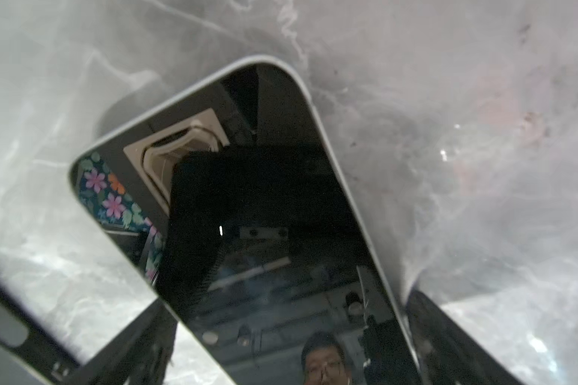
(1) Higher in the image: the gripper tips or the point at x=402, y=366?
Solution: The gripper tips.
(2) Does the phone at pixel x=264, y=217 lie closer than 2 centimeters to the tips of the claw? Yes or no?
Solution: No.
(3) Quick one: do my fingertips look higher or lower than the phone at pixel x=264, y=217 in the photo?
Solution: Lower.
